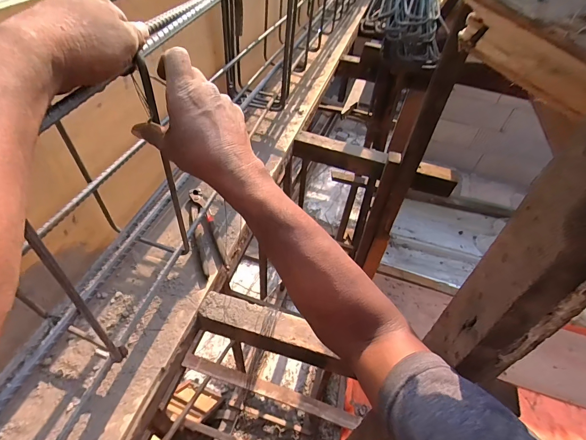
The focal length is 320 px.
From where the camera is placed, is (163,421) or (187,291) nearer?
(187,291)

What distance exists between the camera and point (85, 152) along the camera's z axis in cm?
46.9

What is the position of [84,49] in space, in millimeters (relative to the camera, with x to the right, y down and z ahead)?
(-147, -121, 224)

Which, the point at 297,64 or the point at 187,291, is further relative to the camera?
the point at 297,64

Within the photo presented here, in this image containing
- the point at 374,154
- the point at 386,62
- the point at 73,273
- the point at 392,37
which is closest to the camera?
the point at 73,273

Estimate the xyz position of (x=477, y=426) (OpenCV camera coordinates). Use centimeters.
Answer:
(13.2, 14.8, 22.7)

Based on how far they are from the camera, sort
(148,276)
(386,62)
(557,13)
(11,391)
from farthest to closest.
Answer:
1. (386,62)
2. (148,276)
3. (11,391)
4. (557,13)

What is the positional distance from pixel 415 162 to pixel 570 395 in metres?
1.458

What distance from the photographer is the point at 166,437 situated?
1.295 meters

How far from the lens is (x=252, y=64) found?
0.985m

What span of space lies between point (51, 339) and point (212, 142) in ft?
0.810

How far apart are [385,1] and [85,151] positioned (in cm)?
98.8

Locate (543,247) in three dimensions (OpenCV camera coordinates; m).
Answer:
(0.160, 0.018, 0.203)

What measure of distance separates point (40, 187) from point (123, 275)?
20.7 centimetres

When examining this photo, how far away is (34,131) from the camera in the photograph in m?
0.193

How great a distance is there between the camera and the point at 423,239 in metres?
2.053

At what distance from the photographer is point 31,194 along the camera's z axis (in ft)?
1.369

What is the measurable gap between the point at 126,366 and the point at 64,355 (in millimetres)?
97

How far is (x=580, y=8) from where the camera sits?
0.652ft

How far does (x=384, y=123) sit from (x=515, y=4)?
4.002ft

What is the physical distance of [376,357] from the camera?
0.970 ft

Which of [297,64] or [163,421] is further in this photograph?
[163,421]

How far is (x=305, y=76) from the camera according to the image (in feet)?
3.718
